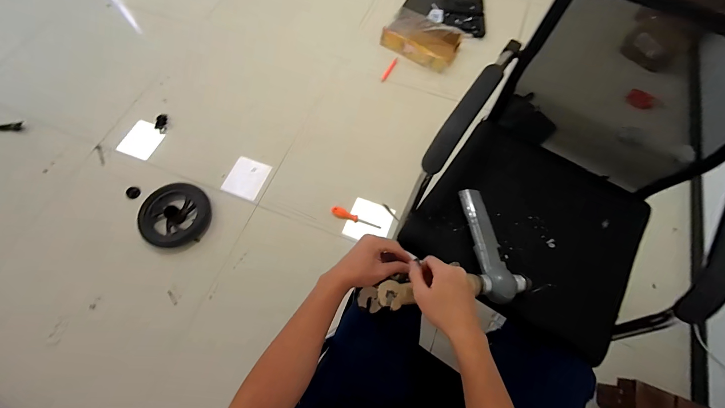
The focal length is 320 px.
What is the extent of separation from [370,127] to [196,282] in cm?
87.7

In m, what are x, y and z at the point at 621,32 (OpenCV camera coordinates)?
(1.259, -0.831, 1.555)

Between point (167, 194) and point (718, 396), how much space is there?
193.2 centimetres

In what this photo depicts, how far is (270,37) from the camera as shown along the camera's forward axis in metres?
1.460

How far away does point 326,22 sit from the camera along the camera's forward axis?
1.646 m

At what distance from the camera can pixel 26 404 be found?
99.8cm

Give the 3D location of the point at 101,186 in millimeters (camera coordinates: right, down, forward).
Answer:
(-1068, -71, 1310)

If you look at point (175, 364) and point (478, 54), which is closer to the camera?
point (175, 364)

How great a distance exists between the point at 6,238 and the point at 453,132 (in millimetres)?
1691

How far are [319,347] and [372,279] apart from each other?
0.127 meters

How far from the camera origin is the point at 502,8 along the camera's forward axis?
165.0cm

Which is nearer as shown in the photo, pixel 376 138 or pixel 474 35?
pixel 376 138

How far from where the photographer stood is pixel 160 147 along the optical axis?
4.583 ft

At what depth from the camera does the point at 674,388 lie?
1006 mm

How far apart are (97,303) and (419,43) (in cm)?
167.7

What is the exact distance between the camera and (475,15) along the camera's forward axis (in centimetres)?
166.7

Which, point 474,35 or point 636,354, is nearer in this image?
point 636,354

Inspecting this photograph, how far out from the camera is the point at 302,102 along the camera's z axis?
1418 millimetres

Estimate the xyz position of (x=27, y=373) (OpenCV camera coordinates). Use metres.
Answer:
(-1.073, 0.542, 1.025)

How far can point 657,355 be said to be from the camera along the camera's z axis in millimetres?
1035

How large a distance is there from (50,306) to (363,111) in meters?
1.320
